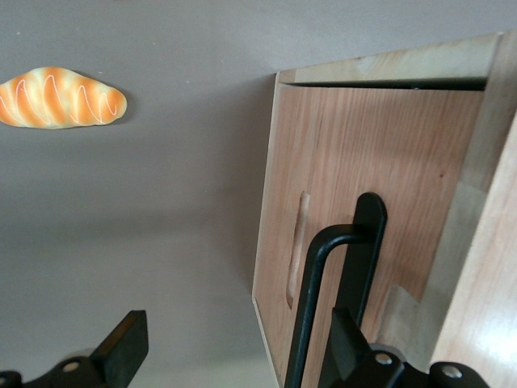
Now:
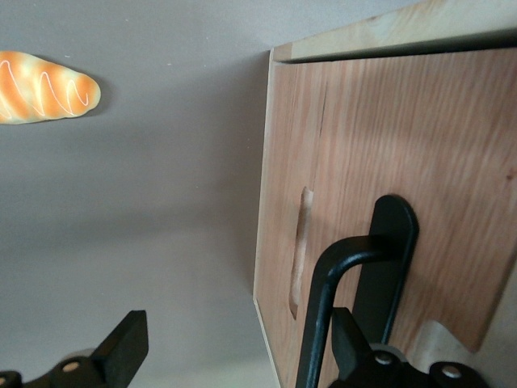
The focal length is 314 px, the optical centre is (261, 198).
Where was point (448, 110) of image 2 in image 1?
[407, 129]
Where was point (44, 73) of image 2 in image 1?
[81, 87]
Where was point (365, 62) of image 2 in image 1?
[353, 91]
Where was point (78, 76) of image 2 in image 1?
[109, 90]
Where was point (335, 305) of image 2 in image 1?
[325, 288]
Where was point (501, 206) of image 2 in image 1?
[436, 195]
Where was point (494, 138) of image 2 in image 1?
[433, 149]
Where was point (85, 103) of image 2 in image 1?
[113, 113]
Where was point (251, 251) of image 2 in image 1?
[252, 253]
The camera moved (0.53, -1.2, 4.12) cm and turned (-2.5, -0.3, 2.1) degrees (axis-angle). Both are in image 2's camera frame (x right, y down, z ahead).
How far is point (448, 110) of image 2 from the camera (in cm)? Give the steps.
Same point in image 1: (407, 129)
Lens distortion: small
With the camera's turn undone = (407, 129) rotated by (2.5, 0.3, -2.1) degrees = (408, 109)
Shift in x = 408 - 448 = -40 px
Pixels from centre = 408 - 261 = 147 px
Depth = (focal length * move right - pixels from centre * move ahead) / shift = (314 * 0.53 - 147 * 4.12) / (-40) = (166.42 - 605.64) / (-40) = -439.22 / (-40) = 11.0 cm
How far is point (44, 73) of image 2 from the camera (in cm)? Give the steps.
Same point in image 1: (81, 87)
Lens distortion: small
With the camera's turn undone = (81, 87) rotated by (2.5, 0.3, -2.1) degrees = (76, 78)
Shift in x = 76 - 44 = 32 px
Pixels from centre = 76 - 261 = -185 px
Depth = (focal length * move right - pixels from centre * move ahead) / shift = (314 * 0.53 - (-185) * 4.12) / 32 = (166.42 - (-762.2)) / 32 = 928.62 / 32 = 29.0 cm
